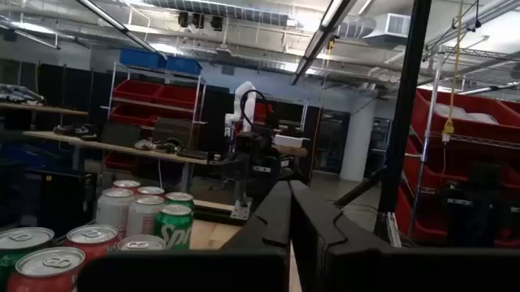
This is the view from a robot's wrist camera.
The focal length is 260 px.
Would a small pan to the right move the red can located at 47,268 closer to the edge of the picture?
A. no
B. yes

B

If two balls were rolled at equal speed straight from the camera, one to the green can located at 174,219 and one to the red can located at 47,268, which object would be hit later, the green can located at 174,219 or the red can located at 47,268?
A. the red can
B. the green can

B

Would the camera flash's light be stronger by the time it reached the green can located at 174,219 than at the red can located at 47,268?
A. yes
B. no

B

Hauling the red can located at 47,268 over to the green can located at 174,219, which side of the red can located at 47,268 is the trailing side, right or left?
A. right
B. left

B

